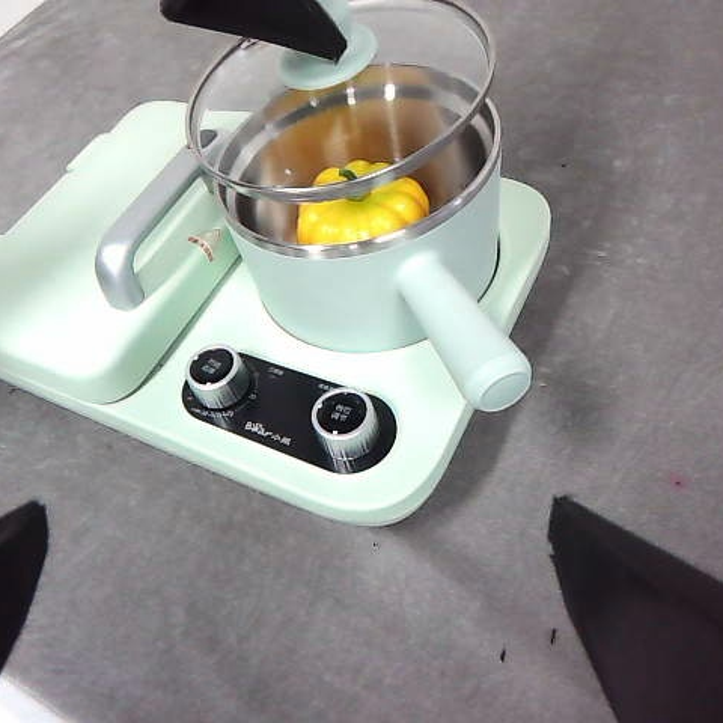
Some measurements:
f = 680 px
Is the pumpkin at pixel [362, 205] within a radius of 14 cm around the gripper fingertips? Yes or no?
no
